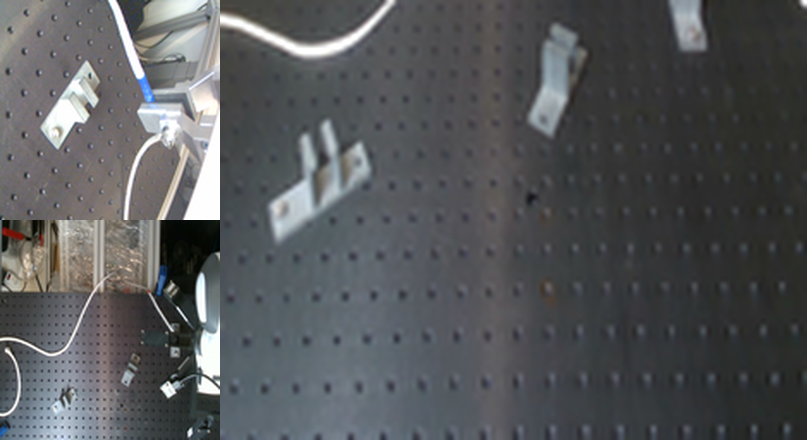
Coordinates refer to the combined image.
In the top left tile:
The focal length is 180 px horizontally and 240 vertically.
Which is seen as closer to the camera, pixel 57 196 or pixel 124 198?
pixel 57 196

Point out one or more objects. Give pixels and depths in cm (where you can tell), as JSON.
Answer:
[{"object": "cable", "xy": [129, 38]}, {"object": "small metal bracket fixture", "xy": [73, 103], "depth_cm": 19.3}]

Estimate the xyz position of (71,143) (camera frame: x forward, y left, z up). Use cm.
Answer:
(22.1, 4.6, -3.2)

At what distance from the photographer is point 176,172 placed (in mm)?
386

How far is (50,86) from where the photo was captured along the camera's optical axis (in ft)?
0.667

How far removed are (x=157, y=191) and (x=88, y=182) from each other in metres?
0.165

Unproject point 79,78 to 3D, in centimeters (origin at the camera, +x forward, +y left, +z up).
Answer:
(22.4, 3.6, 3.0)

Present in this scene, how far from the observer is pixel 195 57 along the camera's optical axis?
3.418ft

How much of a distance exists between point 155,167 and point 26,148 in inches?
9.31

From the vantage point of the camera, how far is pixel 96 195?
247 mm

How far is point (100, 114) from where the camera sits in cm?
24.9

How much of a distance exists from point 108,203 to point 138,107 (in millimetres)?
125

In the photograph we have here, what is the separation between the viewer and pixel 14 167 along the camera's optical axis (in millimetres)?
178

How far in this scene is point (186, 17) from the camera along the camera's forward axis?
0.927 meters

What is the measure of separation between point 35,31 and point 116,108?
0.139 m

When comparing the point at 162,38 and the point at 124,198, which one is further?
the point at 162,38

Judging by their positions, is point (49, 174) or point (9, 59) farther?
point (49, 174)

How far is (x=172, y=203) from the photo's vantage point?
393 mm
